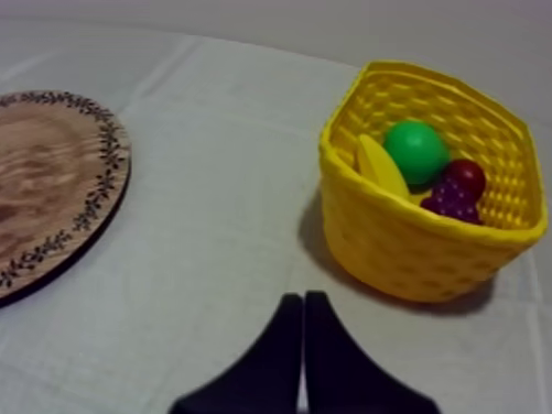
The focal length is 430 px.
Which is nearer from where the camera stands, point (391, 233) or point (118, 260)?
point (391, 233)

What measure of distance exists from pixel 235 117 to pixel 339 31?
0.244m

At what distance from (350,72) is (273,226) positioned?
332mm

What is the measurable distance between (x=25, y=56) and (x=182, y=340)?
520 millimetres

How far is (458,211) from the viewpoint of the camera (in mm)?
337

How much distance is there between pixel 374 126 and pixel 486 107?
121 mm

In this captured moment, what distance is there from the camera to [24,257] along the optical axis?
0.986 feet

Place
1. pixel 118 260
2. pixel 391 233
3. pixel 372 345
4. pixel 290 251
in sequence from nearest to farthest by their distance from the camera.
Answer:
pixel 391 233 < pixel 372 345 < pixel 118 260 < pixel 290 251

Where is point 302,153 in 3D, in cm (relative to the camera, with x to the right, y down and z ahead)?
(2.7, -5.6, 44.6)

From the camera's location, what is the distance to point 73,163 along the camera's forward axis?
0.391m

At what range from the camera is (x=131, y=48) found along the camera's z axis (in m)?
0.575

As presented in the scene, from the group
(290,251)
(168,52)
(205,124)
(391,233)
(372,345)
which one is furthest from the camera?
(168,52)

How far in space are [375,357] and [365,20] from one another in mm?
484

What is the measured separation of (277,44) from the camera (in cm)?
62.4

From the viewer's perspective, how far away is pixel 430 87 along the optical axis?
40.8cm

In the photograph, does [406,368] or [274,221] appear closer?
[406,368]

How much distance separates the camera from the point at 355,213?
28.3cm

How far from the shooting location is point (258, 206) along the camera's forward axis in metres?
0.385

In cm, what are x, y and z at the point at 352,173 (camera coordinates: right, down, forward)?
(4.7, -2.1, 26.5)

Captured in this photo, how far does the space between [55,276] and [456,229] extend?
29.3cm

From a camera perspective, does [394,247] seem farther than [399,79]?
No

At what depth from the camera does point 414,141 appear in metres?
0.401

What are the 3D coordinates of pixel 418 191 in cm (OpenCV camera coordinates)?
(14.5, -1.6, 42.1)
